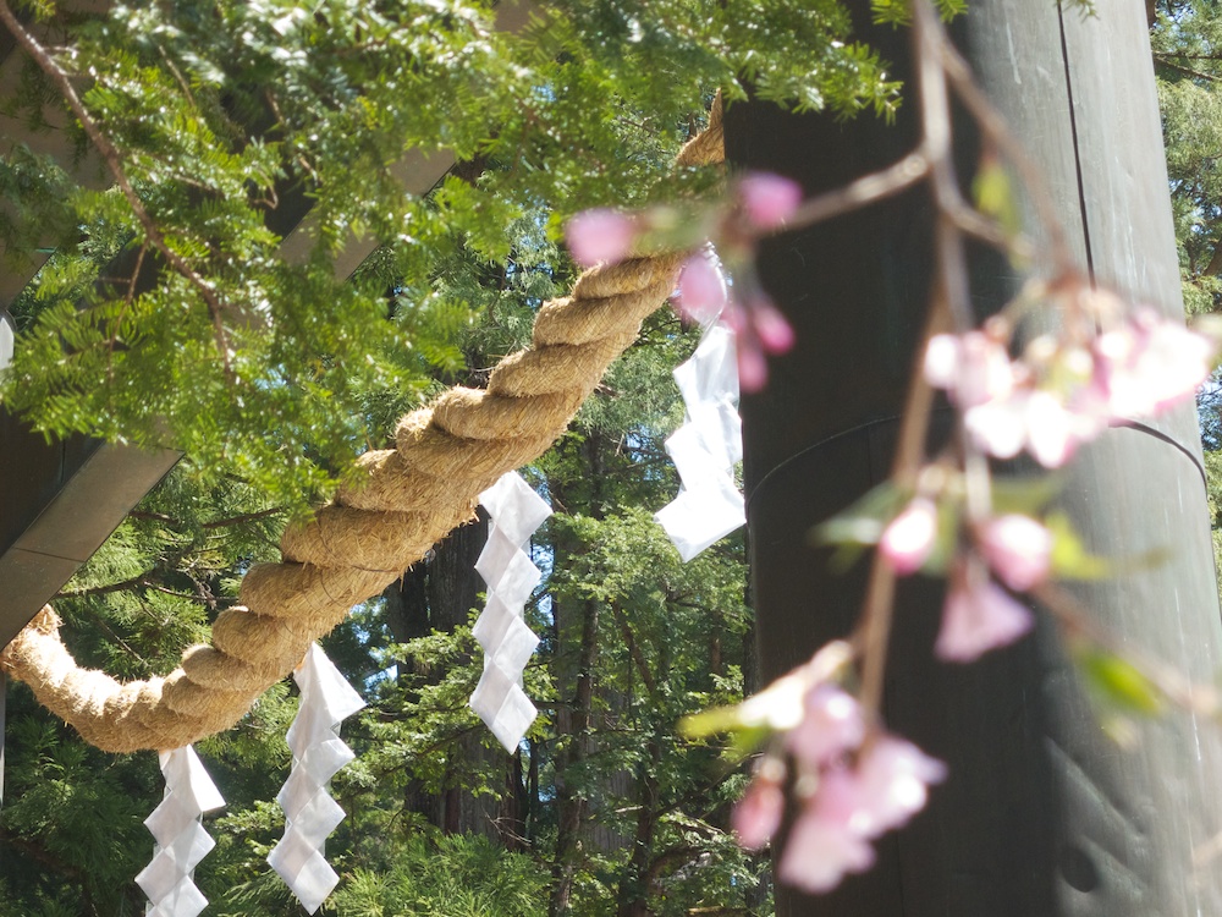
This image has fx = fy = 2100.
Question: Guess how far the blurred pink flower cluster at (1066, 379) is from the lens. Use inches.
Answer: About 23.9 in.

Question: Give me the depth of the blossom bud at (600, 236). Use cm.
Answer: About 66.8 cm from the camera.

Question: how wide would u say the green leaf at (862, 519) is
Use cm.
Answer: Looks like 1.2 cm.

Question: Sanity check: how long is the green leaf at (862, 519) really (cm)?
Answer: Roughly 2.9 cm at its longest.

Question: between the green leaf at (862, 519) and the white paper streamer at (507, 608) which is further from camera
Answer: The white paper streamer.

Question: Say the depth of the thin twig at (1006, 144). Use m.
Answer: Somewhere near 0.577 m.

